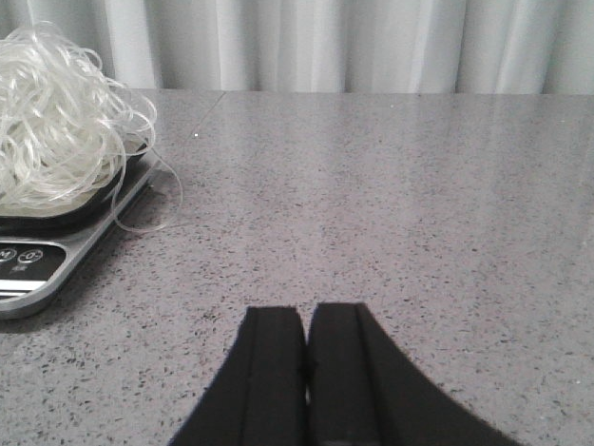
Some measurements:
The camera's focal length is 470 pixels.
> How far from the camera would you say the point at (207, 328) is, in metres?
0.233 m
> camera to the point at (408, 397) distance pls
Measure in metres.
0.073 m
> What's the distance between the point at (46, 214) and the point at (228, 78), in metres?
0.454 m
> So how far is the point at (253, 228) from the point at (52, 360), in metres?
0.145 m
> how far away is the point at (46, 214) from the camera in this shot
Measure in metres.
0.264 m
